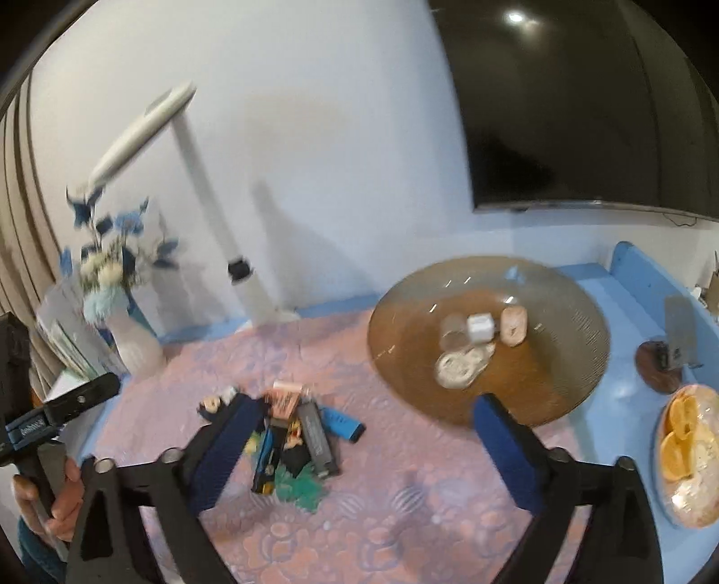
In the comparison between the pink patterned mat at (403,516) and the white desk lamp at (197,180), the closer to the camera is the pink patterned mat.
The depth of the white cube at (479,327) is 32 cm.
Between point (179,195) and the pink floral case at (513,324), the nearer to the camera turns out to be the pink floral case at (513,324).
